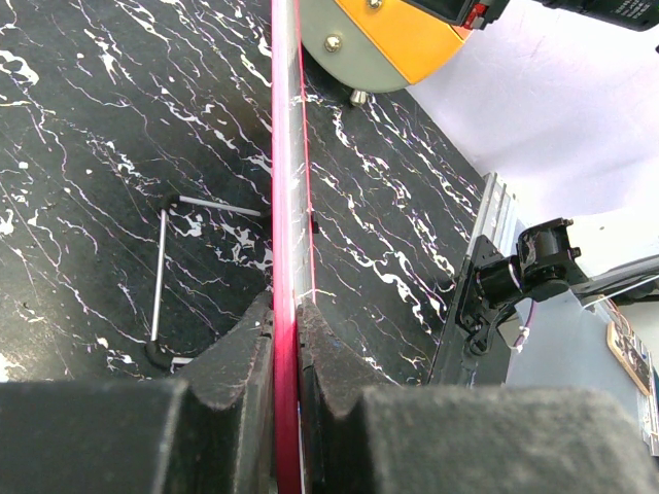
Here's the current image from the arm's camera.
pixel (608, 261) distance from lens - 56.0 centimeters
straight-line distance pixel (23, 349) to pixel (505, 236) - 73.9 centimeters
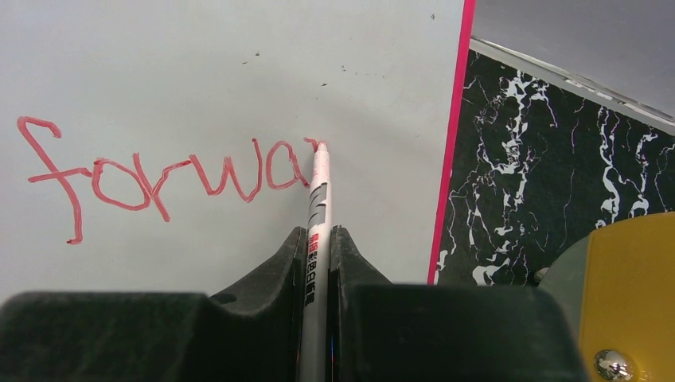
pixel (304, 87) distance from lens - 16.4 centimeters
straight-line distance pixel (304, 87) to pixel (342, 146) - 3.8 centimeters
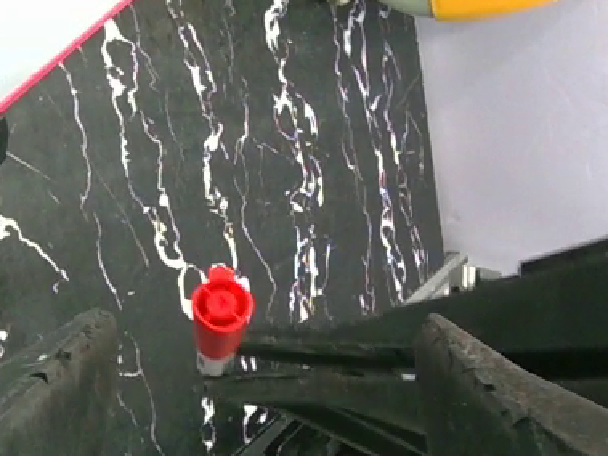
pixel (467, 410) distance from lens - 11.6 centimeters
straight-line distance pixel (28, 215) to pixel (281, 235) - 20.8 centimeters
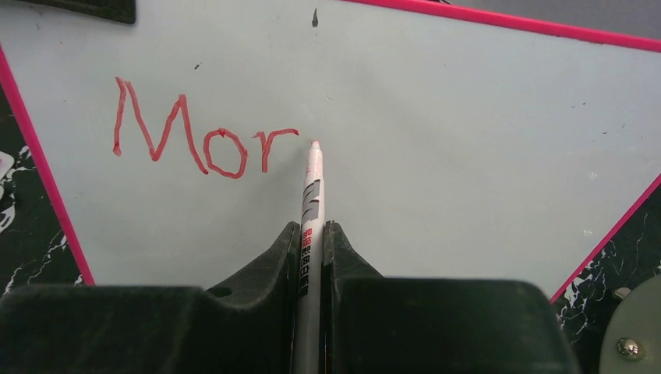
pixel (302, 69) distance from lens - 17.2 centimeters
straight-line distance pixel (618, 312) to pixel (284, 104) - 47.9 centimeters
